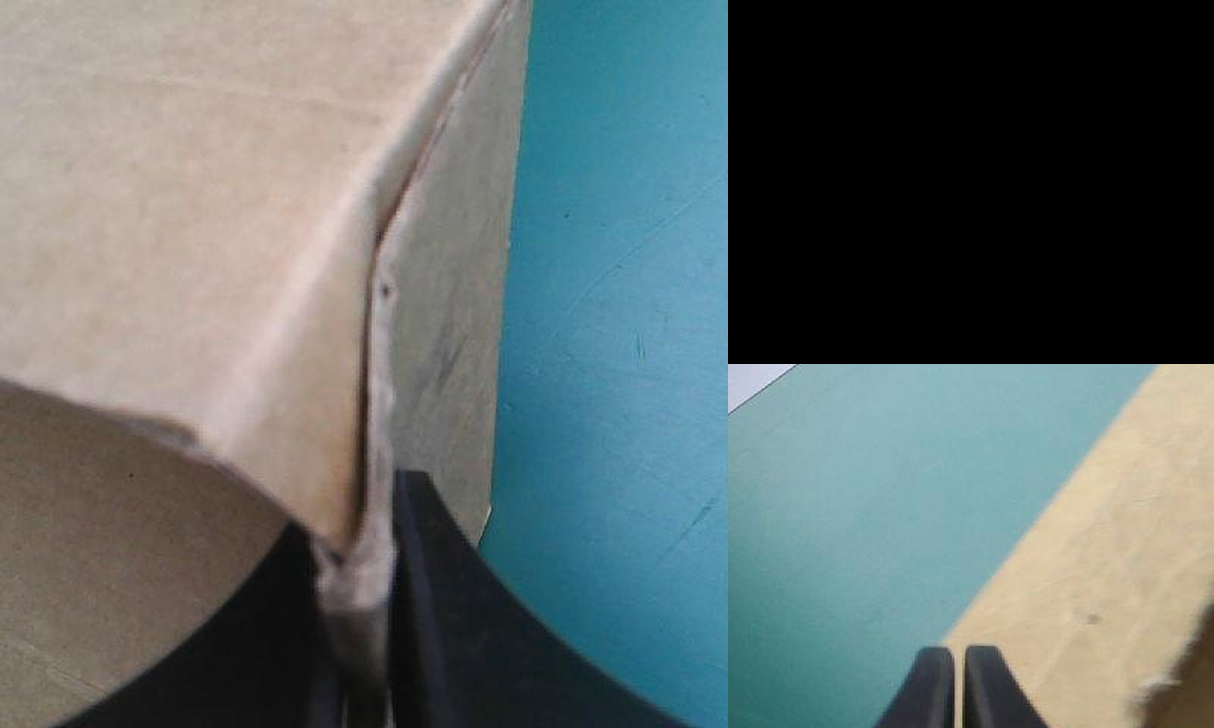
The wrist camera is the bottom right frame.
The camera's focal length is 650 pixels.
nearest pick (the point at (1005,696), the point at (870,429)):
the point at (1005,696)
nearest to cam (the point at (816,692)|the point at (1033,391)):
the point at (816,692)
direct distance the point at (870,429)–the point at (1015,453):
13.9 cm
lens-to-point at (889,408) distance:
59.4 cm
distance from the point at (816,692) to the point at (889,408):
26.4 cm
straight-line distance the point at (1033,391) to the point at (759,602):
29.0 cm
